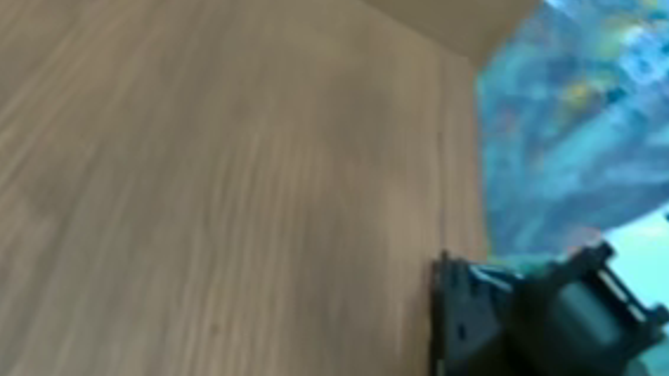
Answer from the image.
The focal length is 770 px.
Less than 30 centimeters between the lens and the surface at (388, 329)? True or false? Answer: False
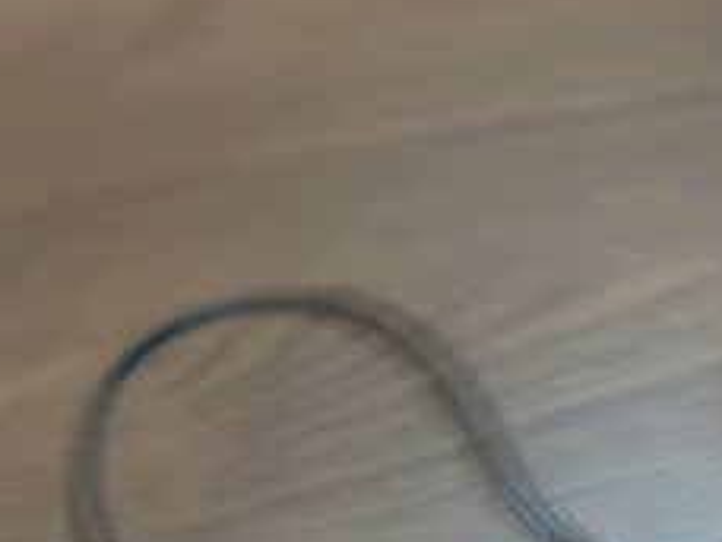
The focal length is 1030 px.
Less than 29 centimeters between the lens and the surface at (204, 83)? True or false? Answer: False
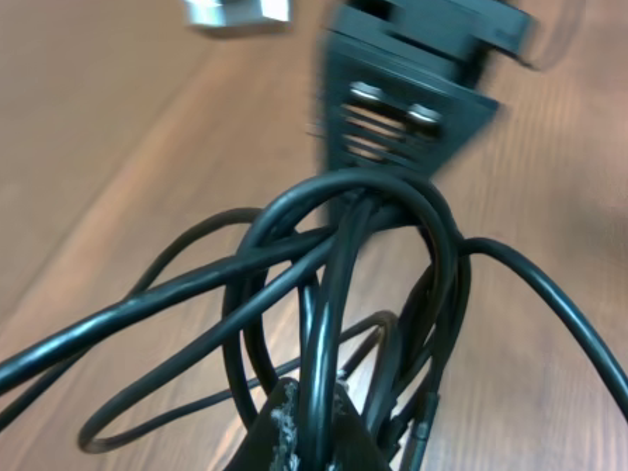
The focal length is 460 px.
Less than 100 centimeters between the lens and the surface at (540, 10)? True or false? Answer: True
